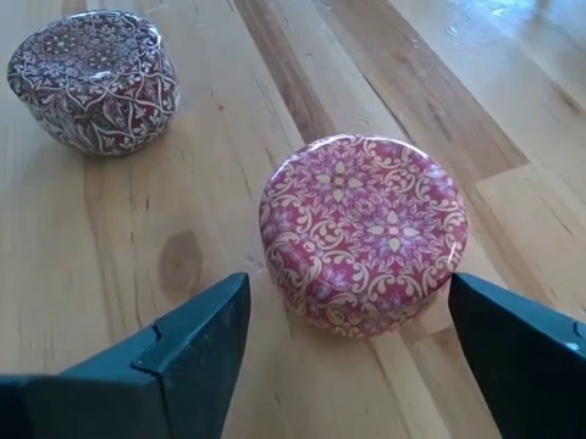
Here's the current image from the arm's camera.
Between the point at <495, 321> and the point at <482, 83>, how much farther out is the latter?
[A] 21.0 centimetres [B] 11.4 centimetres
B
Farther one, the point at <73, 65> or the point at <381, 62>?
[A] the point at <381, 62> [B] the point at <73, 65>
A
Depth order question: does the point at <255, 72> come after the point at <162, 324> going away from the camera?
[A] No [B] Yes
B
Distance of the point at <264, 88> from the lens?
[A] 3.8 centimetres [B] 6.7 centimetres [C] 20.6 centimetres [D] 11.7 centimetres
C
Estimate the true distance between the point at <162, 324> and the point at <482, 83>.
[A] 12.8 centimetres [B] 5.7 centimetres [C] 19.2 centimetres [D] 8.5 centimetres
C
